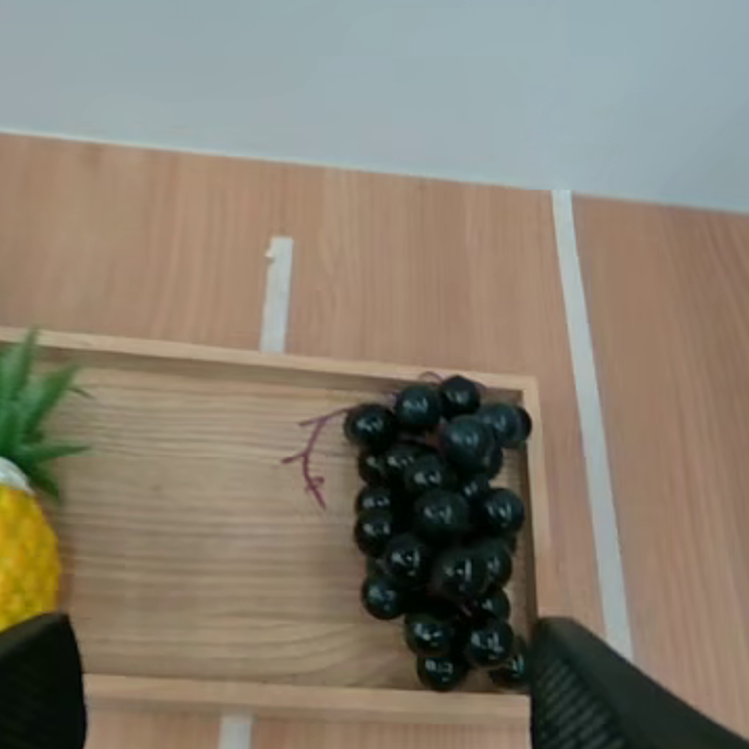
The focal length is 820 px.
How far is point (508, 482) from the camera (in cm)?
38.2
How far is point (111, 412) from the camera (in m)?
0.37
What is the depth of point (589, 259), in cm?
46.9
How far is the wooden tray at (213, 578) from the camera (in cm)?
36.5
